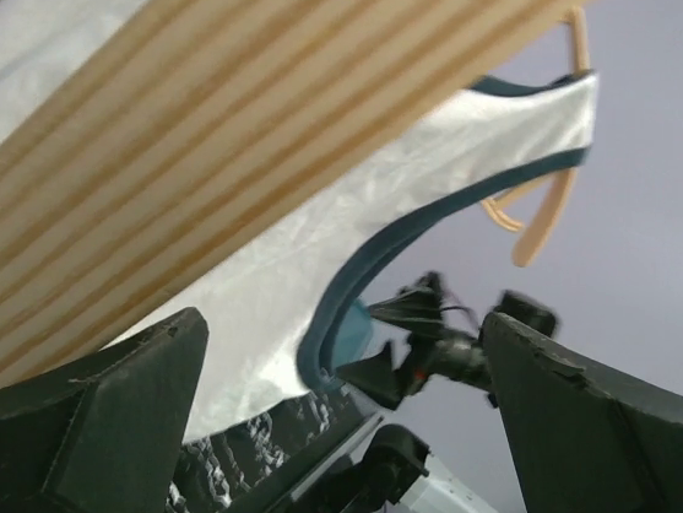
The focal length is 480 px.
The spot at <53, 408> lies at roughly 7.2 centimetres from the camera.
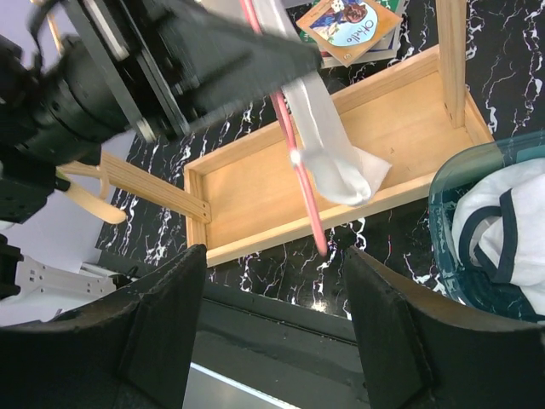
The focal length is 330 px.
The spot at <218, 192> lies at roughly 75.4 centimetres from the camera.
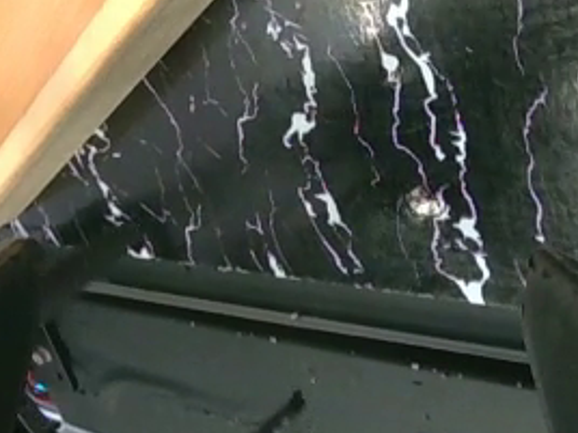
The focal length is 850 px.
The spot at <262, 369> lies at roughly 45.3 centimetres from the camera.
